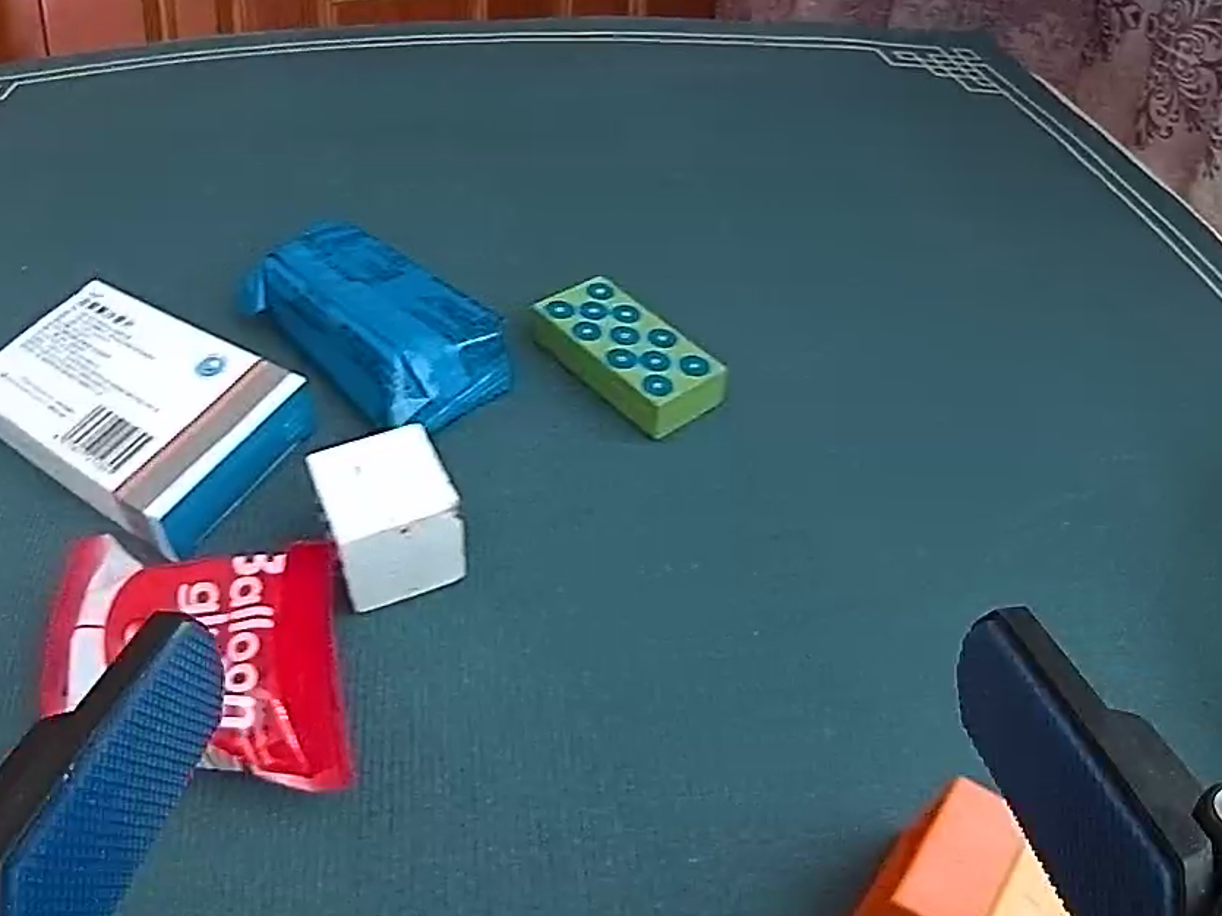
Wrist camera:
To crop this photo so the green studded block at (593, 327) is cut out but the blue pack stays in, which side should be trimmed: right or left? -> right
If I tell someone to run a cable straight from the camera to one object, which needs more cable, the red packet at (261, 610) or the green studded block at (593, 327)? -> the green studded block
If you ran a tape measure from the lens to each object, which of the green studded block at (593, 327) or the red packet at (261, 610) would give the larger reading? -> the green studded block
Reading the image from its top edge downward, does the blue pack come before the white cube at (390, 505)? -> yes
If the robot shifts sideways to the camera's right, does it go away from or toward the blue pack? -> away from
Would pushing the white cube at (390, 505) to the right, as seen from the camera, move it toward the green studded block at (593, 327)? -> yes
